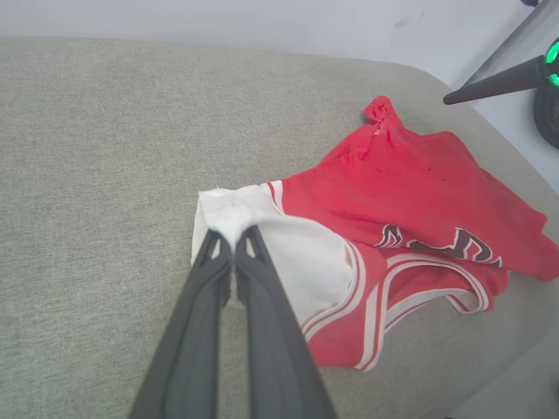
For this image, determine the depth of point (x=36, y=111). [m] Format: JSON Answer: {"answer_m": 0.226}
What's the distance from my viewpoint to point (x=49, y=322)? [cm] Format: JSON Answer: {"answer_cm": 15.6}
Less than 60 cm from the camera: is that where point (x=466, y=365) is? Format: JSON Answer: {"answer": true}
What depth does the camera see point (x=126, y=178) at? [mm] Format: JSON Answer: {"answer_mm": 221}
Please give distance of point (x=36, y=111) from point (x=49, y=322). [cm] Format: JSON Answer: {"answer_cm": 19.2}
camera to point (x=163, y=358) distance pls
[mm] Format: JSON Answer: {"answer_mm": 54}
